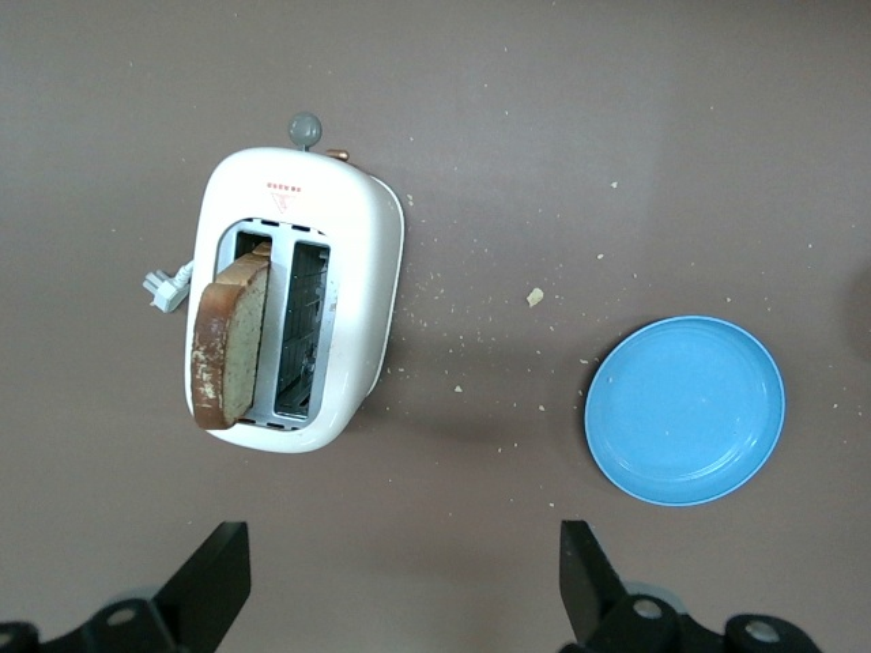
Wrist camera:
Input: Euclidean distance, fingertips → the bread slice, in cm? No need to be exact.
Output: Approximately 19 cm
